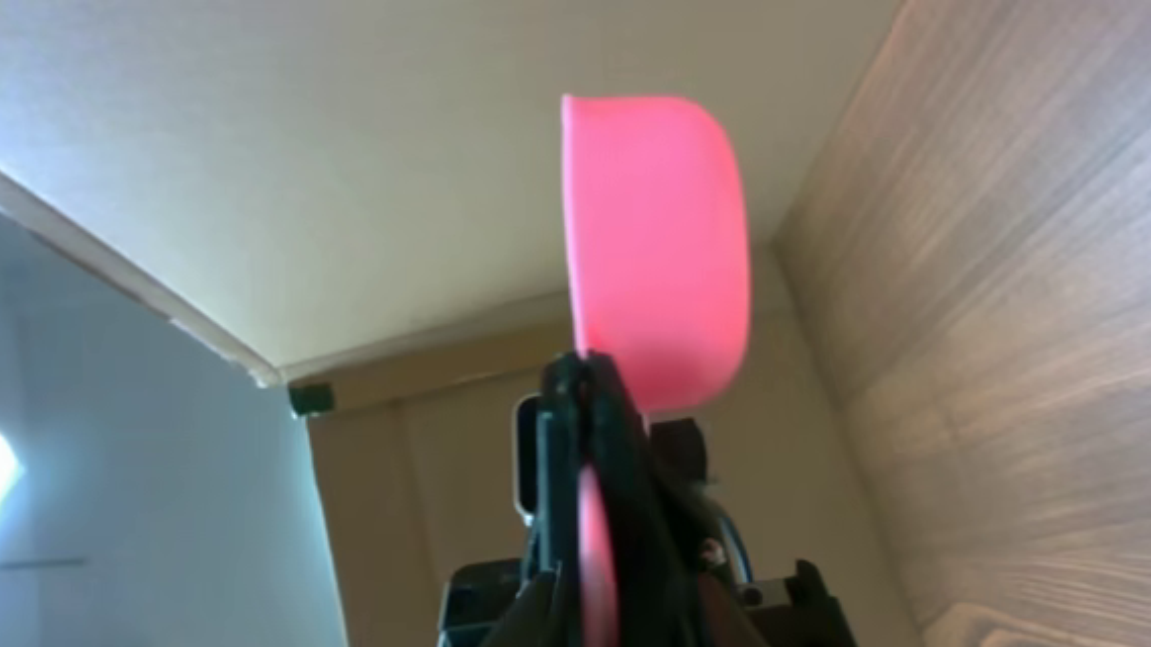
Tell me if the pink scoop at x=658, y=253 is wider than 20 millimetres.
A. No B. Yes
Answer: B. Yes
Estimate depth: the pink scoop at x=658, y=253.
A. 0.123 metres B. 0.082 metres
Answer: A. 0.123 metres
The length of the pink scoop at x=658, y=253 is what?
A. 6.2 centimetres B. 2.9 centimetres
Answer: A. 6.2 centimetres
